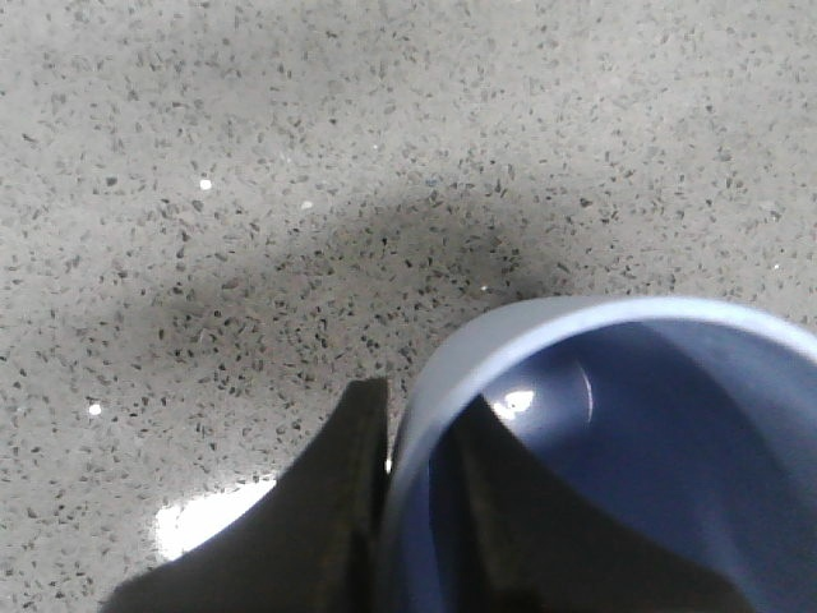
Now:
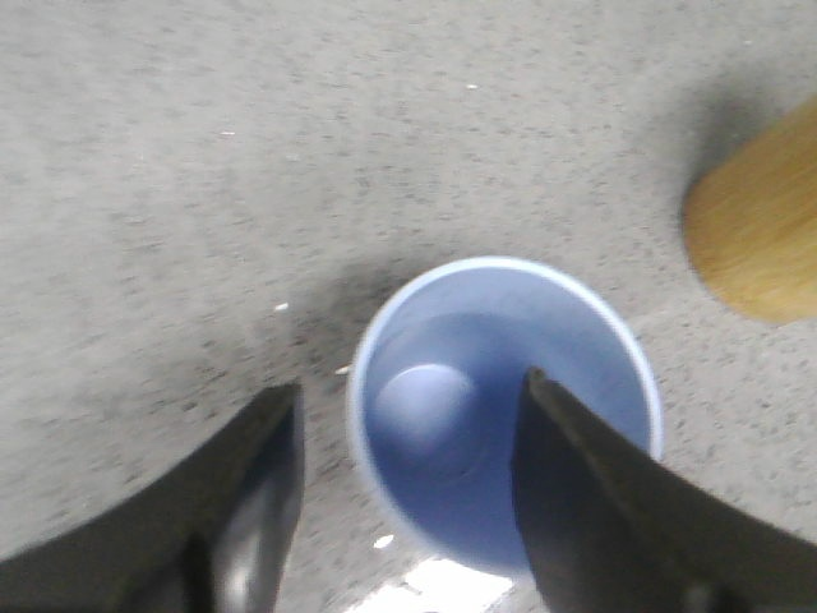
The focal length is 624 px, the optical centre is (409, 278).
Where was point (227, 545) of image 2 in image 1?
on the gripper
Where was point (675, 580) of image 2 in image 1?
on the gripper
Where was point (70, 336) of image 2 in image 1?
[474, 84]
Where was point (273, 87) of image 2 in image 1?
out of view
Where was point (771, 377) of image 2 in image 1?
out of view
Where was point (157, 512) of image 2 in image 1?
on the gripper
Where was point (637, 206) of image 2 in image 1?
out of view
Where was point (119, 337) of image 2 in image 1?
[527, 99]
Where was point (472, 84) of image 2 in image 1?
out of view
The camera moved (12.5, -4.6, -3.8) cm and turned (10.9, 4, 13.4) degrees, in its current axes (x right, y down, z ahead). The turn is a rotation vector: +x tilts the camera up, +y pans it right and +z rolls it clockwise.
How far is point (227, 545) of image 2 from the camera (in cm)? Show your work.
Match in image 1: it moves with the camera, so can't triangulate
Estimated depth ≈ 7.9 cm
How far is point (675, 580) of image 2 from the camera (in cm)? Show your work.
Match in image 1: it moves with the camera, so can't triangulate
Estimated depth ≈ 6.4 cm
